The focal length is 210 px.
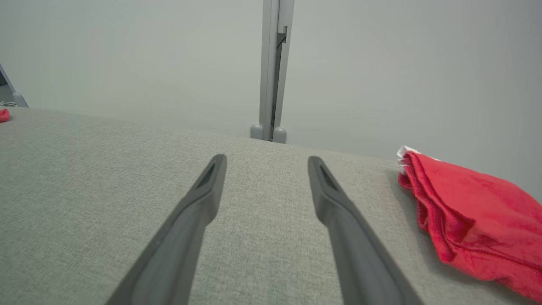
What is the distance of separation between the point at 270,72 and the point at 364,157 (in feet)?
1.06

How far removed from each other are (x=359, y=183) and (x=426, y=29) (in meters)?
0.39

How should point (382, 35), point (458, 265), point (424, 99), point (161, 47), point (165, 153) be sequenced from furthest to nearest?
1. point (161, 47)
2. point (424, 99)
3. point (382, 35)
4. point (165, 153)
5. point (458, 265)

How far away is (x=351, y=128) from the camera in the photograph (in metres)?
0.56

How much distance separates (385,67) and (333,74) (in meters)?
0.11

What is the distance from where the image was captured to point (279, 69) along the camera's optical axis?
527 mm

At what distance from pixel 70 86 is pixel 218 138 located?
70.8 centimetres

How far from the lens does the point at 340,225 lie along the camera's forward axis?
7.0cm

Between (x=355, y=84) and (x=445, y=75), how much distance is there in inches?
7.54

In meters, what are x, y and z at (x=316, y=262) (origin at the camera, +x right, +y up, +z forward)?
(0.036, -0.089, 0.161)

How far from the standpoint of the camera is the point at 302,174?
0.26 metres

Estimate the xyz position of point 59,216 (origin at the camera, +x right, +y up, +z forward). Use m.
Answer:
(-0.189, -0.060, 0.175)

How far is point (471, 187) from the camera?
195 mm

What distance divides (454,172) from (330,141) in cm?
37.8

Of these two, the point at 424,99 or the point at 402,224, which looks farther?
the point at 424,99

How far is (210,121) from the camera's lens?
0.63 metres

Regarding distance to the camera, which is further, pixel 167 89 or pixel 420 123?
pixel 167 89

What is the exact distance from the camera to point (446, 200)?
0.581 ft

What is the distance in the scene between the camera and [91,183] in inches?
8.37

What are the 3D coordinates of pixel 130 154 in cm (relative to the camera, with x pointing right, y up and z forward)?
(-18.1, -0.6, 26.3)

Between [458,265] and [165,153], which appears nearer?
[458,265]

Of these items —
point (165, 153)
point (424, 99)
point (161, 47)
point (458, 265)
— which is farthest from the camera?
point (161, 47)

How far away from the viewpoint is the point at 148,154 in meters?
0.27
